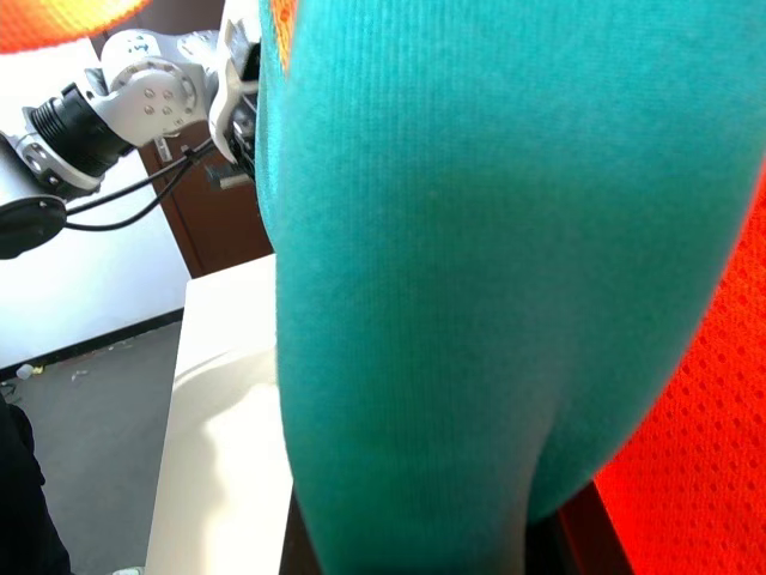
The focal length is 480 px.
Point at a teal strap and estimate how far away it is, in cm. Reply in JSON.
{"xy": [407, 300], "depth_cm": 5.2}
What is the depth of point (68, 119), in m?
0.297
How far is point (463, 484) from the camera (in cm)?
5.5
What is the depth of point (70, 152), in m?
0.306
